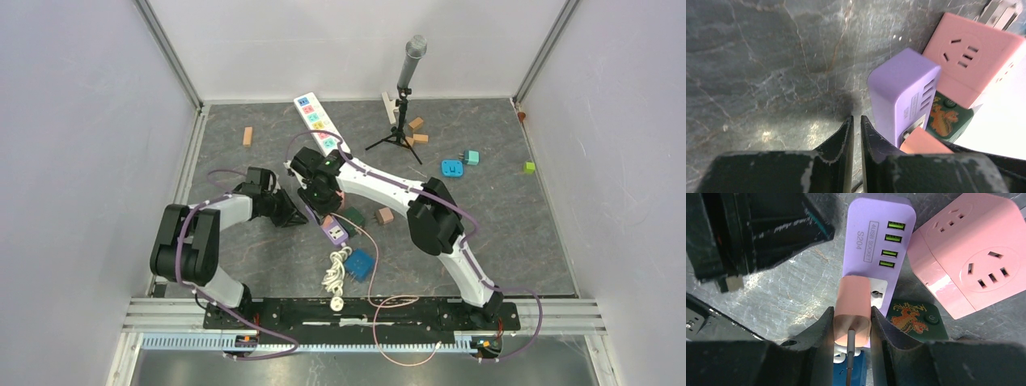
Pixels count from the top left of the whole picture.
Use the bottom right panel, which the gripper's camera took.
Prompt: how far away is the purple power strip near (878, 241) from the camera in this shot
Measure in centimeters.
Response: ~13.2 centimeters

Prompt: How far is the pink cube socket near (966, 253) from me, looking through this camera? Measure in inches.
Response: ~3.9 inches

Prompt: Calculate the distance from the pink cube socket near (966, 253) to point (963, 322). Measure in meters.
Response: ~0.137 meters

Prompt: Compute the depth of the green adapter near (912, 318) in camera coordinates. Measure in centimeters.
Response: ~17.1 centimeters

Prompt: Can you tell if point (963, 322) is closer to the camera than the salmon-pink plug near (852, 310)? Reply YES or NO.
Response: NO

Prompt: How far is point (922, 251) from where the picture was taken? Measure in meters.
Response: ~0.113 meters

